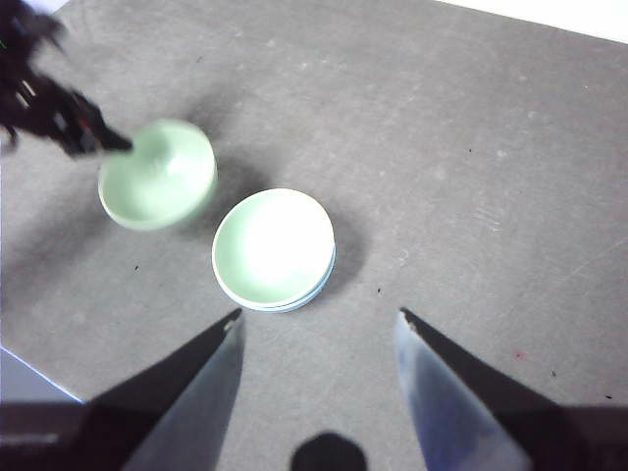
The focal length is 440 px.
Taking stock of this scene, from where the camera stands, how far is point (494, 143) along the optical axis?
591 mm

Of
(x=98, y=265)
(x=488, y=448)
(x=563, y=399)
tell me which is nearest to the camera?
(x=488, y=448)

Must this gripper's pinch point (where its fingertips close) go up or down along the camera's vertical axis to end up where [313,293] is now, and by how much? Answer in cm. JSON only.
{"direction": "down", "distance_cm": 3.9}

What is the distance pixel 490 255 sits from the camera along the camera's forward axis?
0.52 meters

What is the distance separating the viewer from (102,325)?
0.52m

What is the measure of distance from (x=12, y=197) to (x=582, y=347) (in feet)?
2.42

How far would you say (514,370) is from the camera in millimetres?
455

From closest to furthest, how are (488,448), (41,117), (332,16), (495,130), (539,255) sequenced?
(488,448) < (41,117) < (539,255) < (495,130) < (332,16)

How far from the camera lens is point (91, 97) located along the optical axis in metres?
0.70

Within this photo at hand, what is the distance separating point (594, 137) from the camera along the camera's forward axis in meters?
0.58

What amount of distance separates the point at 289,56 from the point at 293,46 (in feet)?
0.08

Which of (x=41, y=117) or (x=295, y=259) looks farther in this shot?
(x=295, y=259)

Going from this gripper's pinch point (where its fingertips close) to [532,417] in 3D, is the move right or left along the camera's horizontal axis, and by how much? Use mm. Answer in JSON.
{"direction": "right", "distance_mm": 32}

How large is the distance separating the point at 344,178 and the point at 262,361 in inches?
10.13

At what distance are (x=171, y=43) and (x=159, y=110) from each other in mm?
150

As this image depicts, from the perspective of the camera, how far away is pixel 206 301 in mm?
521

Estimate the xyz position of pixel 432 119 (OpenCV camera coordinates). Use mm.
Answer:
(155, -161, 622)

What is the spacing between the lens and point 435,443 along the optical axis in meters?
0.10

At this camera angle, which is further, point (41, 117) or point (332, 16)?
point (332, 16)

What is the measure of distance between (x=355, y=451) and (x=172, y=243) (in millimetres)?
328

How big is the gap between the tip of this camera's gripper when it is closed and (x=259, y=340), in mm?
378

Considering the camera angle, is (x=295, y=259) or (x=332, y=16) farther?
(x=332, y=16)

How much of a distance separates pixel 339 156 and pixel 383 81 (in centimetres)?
15.1

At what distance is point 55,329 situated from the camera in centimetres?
52.0

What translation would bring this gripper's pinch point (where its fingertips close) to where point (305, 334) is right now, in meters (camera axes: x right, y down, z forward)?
(-0.018, 0.086, 0.358)

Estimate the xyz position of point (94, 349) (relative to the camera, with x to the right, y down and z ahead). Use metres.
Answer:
(-0.257, 0.131, 0.504)

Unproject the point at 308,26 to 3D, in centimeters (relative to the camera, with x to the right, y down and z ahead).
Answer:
(-2.2, -34.5, 73.9)
